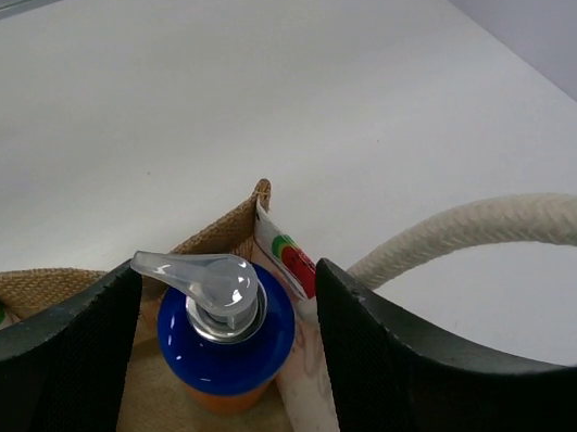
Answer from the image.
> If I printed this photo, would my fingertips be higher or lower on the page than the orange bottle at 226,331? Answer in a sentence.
In the photo, the fingertips appear higher than the orange bottle at 226,331.
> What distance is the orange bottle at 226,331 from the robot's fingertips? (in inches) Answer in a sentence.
The orange bottle at 226,331 is located 0.9 in from the end effector's fingertips.
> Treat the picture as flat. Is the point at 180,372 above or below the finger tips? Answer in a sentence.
The point at 180,372 appears below the finger tips in the picture.
